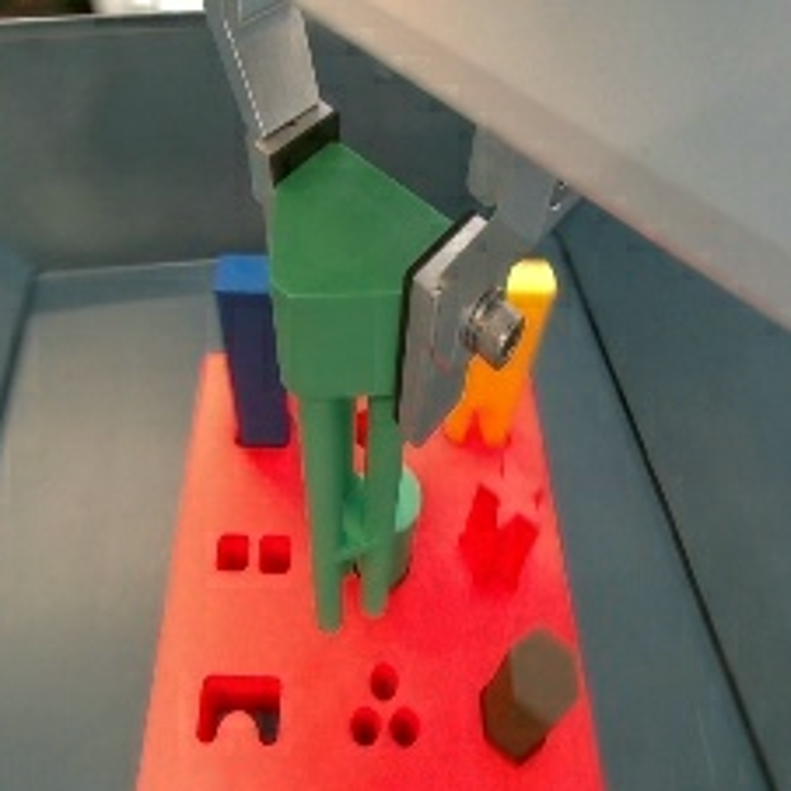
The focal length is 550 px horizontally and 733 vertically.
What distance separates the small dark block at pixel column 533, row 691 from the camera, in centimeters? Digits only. 23.8
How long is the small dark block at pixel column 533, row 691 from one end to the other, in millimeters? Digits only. 52
